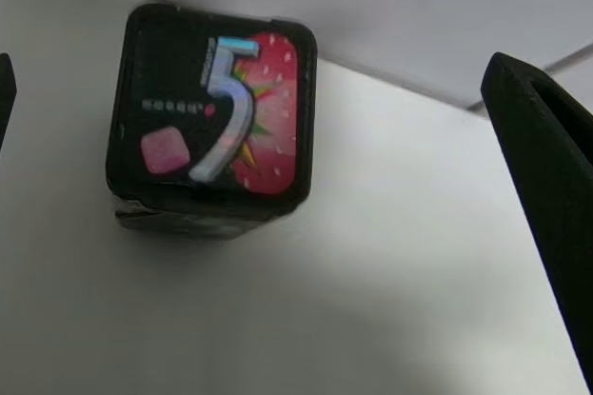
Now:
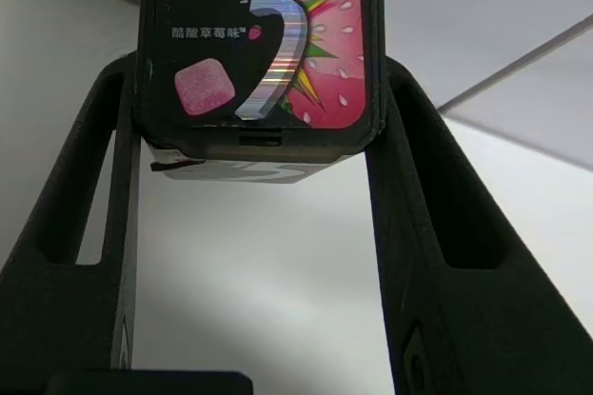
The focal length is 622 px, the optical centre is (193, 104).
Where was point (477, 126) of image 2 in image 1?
hidden
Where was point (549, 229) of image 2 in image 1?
out of view
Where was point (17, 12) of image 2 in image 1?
out of view
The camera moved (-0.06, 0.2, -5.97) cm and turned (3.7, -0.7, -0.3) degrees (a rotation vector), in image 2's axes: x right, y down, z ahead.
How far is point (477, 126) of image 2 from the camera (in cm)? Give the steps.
Match in image 1: hidden, so can't triangulate
Depth ≈ 26.4 cm
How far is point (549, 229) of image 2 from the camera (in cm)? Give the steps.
Match in image 1: out of view, so can't triangulate
Depth ≈ 26.5 cm
